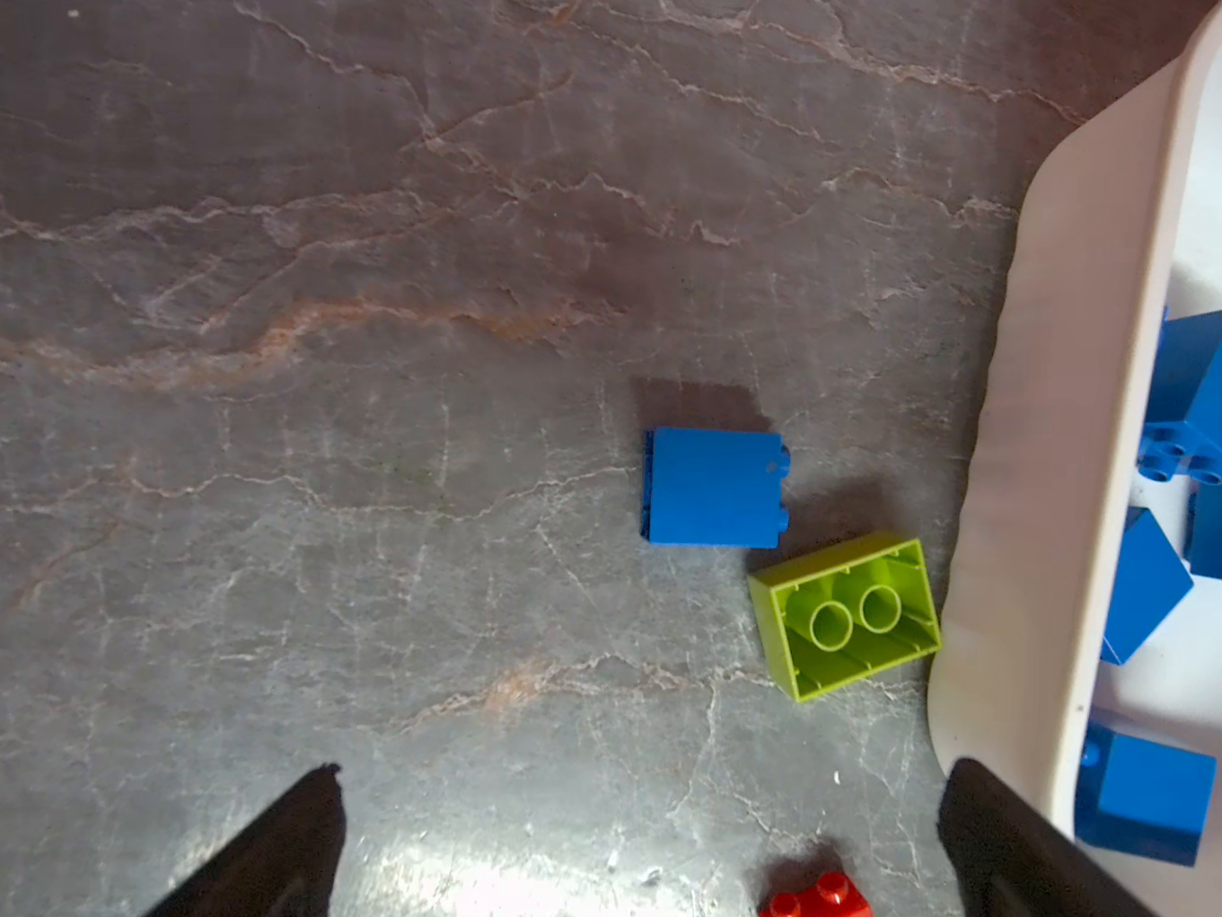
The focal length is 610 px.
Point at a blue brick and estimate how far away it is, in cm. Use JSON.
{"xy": [713, 472], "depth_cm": 17.4}
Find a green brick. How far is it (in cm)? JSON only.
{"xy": [844, 607], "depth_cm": 17.5}
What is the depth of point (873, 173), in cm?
20.0
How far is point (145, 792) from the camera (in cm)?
16.0
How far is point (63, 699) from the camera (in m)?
0.16
